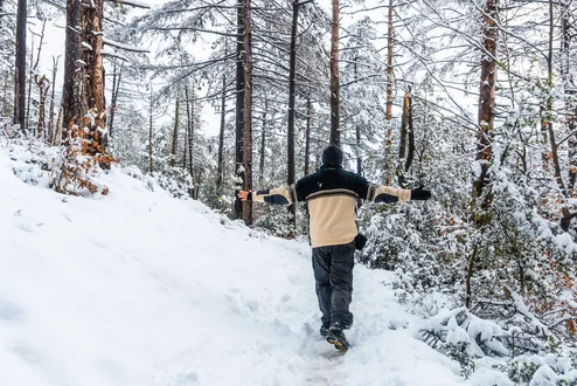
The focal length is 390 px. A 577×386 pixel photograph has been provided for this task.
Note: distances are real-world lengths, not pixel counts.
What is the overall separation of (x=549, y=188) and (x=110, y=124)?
24386mm

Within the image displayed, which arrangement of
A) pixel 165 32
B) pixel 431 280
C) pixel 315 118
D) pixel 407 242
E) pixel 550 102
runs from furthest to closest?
1. pixel 315 118
2. pixel 165 32
3. pixel 407 242
4. pixel 431 280
5. pixel 550 102

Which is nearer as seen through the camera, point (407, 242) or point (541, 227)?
point (541, 227)

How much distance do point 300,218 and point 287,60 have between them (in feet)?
50.4

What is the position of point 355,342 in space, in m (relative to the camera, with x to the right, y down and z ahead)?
(0.77, 1.70, 4.43)

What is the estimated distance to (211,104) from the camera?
16.5 m

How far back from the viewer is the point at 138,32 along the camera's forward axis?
41.5ft

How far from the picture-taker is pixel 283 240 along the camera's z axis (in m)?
12.0

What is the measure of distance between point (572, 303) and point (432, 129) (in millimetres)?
6521

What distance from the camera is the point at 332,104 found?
11.1 metres

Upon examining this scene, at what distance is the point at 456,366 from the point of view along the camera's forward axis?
3499 mm

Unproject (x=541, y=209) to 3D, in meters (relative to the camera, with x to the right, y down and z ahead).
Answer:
(2.90, 0.19, 4.37)

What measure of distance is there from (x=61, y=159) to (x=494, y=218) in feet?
18.7

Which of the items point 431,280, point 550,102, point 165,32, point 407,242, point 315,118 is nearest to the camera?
point 550,102

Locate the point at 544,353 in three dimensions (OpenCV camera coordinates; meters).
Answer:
(2.39, 1.50, 3.55)

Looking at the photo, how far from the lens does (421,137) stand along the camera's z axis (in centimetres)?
1009

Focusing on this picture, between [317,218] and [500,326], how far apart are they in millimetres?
2317

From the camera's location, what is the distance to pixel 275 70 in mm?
15716

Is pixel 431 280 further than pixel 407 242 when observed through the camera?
No

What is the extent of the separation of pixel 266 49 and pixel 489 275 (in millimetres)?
12717

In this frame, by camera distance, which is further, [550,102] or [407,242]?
[407,242]

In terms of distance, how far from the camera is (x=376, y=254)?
8565 mm

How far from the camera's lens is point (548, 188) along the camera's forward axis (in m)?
4.38
